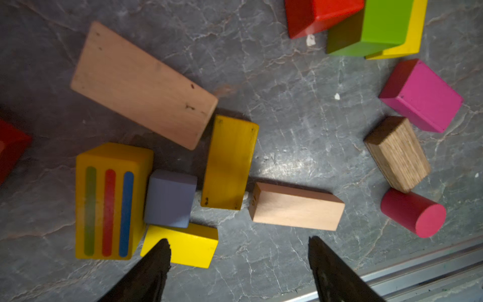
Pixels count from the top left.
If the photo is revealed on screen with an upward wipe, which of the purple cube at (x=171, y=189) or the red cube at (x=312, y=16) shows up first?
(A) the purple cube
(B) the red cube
A
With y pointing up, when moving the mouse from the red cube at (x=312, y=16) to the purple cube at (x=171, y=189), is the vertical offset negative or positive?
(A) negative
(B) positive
A
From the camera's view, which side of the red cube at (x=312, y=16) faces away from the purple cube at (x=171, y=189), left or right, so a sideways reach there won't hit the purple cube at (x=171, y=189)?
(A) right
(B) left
A
